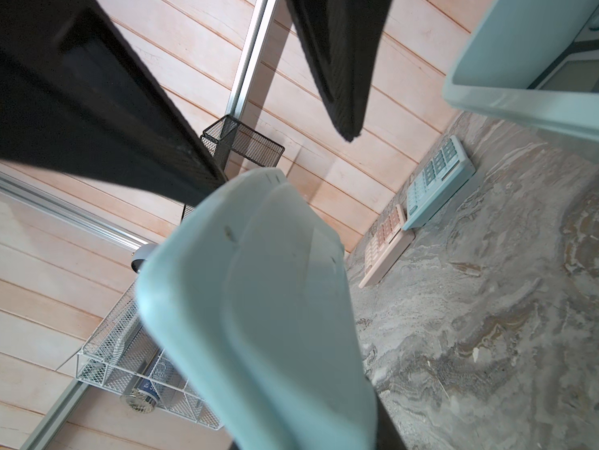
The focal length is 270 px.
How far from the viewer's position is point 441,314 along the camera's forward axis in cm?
30.9

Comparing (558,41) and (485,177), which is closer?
(558,41)

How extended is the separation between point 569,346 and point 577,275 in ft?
0.167

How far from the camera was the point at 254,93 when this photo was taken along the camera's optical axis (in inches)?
22.24

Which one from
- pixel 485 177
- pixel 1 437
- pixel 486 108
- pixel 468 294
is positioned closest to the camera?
pixel 486 108

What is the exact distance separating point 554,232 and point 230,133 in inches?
19.90

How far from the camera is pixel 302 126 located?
1.904 feet

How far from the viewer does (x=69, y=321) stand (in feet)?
2.081

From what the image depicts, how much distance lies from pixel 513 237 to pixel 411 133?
13.27 inches

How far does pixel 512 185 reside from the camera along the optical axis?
0.286m

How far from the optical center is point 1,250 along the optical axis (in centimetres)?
66.1

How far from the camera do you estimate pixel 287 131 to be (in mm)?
592

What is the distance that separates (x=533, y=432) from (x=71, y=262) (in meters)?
0.909

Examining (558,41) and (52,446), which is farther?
(52,446)

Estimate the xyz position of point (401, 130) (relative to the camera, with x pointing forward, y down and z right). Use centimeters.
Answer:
(54.3, -17.8, 20.8)

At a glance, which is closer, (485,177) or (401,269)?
(485,177)

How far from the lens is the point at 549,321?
20.2 cm

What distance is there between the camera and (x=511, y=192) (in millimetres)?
285

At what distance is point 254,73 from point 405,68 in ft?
0.914

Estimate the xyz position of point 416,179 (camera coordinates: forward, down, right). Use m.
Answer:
(0.473, -0.075, 0.208)

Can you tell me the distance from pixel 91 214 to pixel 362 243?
2.431 ft

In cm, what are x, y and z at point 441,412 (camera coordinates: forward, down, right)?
(25.9, 17.5, 14.2)

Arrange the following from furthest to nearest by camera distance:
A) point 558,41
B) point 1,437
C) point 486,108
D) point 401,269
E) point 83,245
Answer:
point 83,245 > point 1,437 > point 401,269 > point 558,41 > point 486,108
